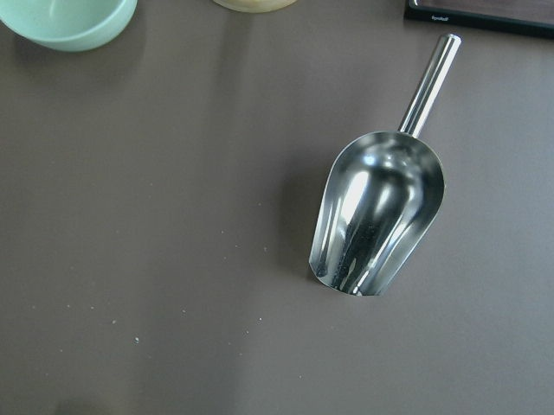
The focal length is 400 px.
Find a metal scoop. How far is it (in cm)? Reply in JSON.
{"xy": [382, 201], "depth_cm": 35.7}
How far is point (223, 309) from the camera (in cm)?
36.5
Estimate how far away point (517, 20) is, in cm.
38.3
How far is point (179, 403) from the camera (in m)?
0.354
